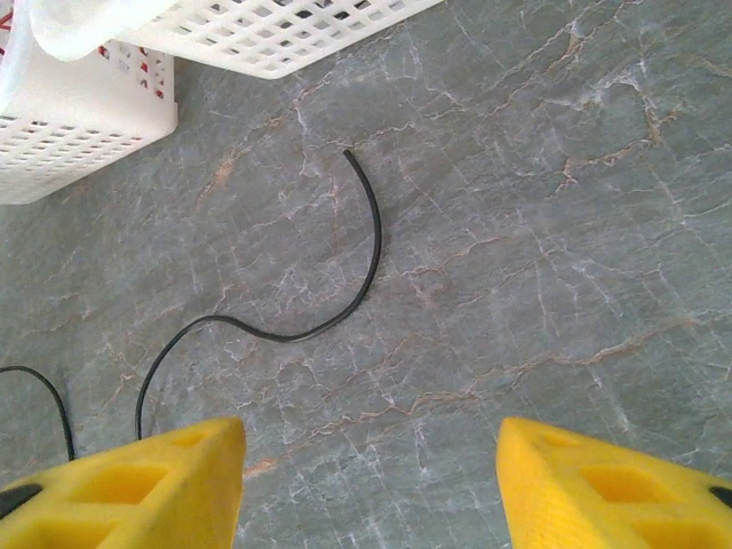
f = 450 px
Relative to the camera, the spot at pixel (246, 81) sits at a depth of 26.8 centimeters.
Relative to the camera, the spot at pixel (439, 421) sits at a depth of 18.4 centimeters.
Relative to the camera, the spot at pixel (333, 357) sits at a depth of 21.3 centimeters.
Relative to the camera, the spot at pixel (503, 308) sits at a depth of 17.7 centimeters.
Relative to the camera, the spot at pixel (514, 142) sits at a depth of 18.3 centimeters.
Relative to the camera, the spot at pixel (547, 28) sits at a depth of 18.2 centimeters.
